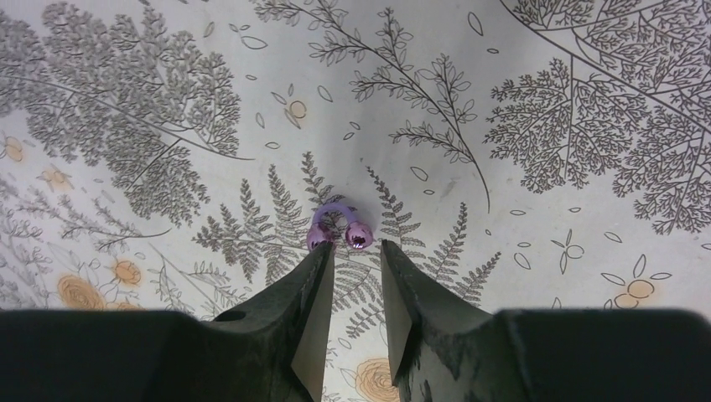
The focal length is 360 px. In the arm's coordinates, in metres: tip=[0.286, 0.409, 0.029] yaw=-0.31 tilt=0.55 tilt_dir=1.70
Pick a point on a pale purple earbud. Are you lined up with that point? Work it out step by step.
Pale purple earbud: at (359, 234)
Spot straight below the gripper: (366, 231)
Error right in the image ~ -0.003 m
Error up in the image ~ -0.001 m
Image right, in the arm's axes = (cos(yaw), sin(yaw)) = (cos(-0.31), sin(-0.31)) = (0.952, -0.305)
Image up, in the arm's axes = (-sin(yaw), cos(yaw)) = (0.305, 0.952)
Move = error right * image right + error up * image up = -0.003 * (0.952, -0.305) + (-0.001) * (0.305, 0.952) = (-0.003, 0.000) m
Target = tip + move = (0.286, 0.409) + (-0.003, 0.000) = (0.283, 0.409) m
Length of the move = sqrt((-0.003)**2 + 0.000**2) = 0.003 m
Lined up (within 0.02 m)? 0.003 < 0.02, so yes
